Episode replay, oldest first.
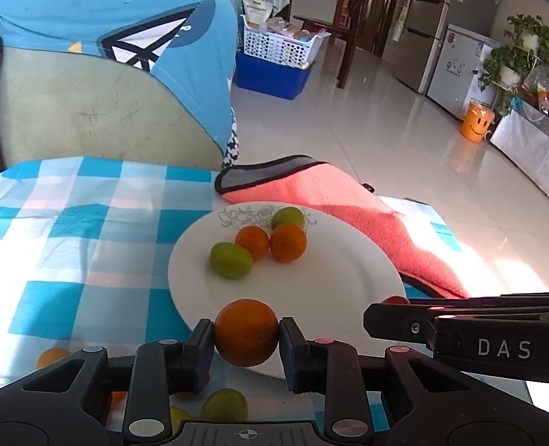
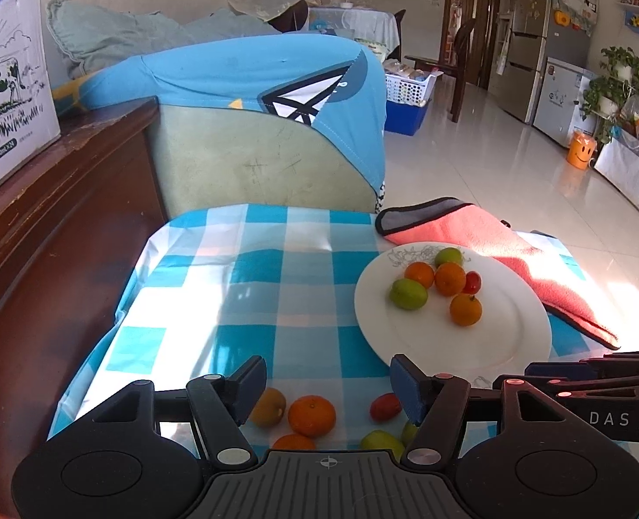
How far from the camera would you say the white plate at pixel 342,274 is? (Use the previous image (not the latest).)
32 cm
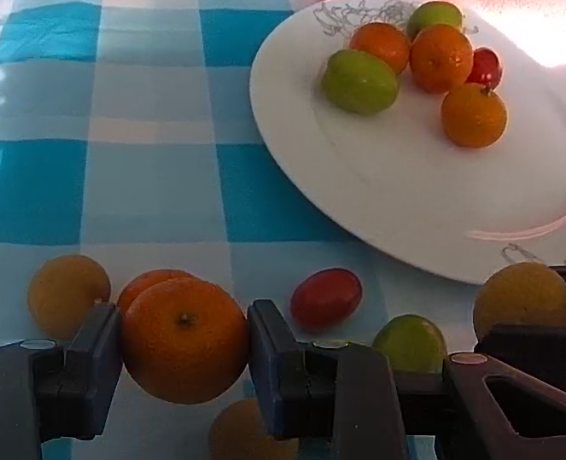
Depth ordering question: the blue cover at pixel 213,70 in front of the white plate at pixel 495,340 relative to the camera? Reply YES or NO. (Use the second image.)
NO
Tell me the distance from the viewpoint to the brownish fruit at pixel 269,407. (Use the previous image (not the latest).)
21 cm
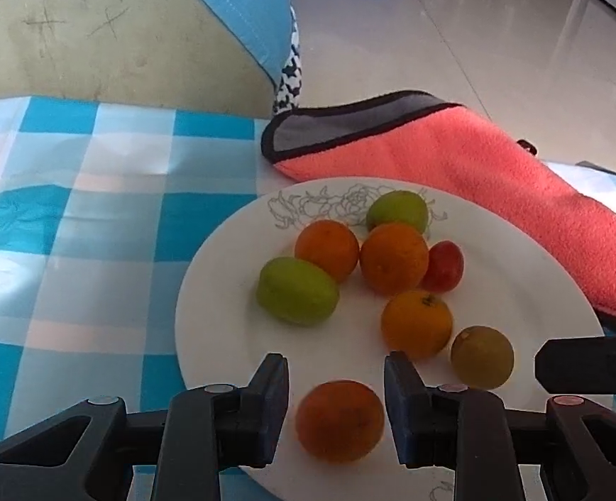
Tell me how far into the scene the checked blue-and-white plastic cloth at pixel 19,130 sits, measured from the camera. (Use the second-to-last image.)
27 cm
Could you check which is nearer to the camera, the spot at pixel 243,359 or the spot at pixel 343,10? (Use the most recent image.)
the spot at pixel 243,359
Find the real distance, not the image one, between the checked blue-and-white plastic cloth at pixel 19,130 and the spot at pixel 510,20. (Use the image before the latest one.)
29 cm
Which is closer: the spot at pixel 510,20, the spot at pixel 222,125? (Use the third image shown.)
the spot at pixel 222,125
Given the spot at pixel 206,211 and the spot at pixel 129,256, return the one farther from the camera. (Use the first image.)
the spot at pixel 206,211
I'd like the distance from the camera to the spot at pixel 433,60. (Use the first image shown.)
259 cm
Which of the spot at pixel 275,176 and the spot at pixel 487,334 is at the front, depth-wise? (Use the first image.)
the spot at pixel 487,334
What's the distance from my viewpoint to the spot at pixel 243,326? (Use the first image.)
14 cm
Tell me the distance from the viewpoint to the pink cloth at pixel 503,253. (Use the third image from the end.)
35 cm
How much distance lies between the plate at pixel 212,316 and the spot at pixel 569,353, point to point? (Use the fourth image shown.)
14 cm
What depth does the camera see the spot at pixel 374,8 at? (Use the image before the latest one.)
35 cm
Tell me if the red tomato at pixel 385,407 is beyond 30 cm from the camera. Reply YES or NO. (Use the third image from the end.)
NO
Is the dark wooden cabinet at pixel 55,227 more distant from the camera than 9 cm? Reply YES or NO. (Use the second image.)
YES
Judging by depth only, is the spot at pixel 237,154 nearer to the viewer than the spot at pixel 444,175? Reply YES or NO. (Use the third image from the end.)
YES
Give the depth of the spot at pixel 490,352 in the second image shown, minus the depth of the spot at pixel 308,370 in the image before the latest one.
15 cm
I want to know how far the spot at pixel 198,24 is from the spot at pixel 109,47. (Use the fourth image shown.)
7 cm
